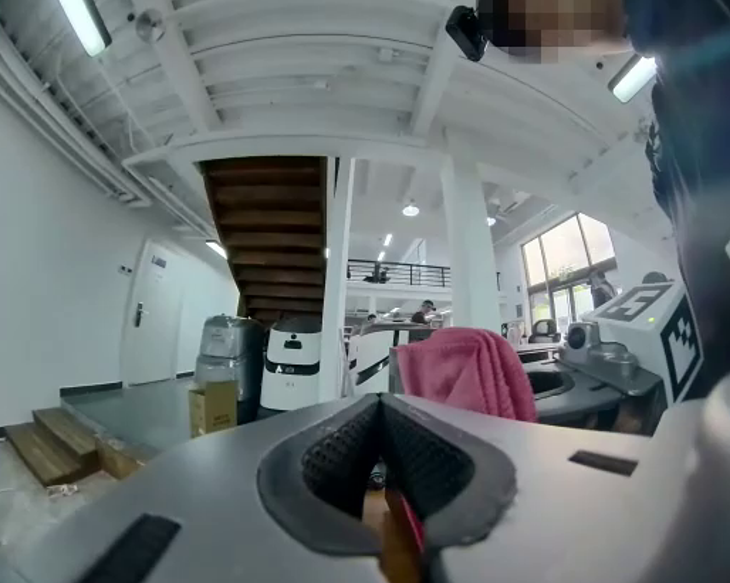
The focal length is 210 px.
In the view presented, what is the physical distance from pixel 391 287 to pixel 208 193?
5.894m

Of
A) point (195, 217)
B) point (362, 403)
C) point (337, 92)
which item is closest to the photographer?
point (362, 403)

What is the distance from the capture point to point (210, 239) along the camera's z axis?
9.571 feet

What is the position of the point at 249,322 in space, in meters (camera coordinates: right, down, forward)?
(-1.253, 0.338, 2.168)

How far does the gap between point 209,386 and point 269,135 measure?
197.8cm

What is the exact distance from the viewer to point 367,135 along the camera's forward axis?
4.496ft

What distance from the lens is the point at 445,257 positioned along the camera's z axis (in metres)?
7.505

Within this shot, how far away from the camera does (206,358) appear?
1.848 metres

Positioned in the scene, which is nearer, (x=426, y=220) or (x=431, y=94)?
(x=431, y=94)

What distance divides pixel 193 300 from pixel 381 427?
4.468 metres

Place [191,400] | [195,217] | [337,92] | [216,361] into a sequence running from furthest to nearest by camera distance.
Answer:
[195,217]
[216,361]
[191,400]
[337,92]

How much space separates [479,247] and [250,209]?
2267 millimetres

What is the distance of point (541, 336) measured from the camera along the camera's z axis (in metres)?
1.828

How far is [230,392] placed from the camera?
5.273 feet

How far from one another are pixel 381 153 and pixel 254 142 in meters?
1.005

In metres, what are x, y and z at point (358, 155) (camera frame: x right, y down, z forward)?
(-0.060, -1.099, 1.557)

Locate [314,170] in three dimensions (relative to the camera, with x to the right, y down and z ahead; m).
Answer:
(-0.466, -1.097, 1.781)

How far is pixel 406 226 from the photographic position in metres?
7.014

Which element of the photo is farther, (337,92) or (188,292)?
(188,292)

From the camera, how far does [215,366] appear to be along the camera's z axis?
184.2 centimetres

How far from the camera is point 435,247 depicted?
7.561 metres

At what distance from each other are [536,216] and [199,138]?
23.601 ft

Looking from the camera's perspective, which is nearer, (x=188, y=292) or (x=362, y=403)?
(x=362, y=403)
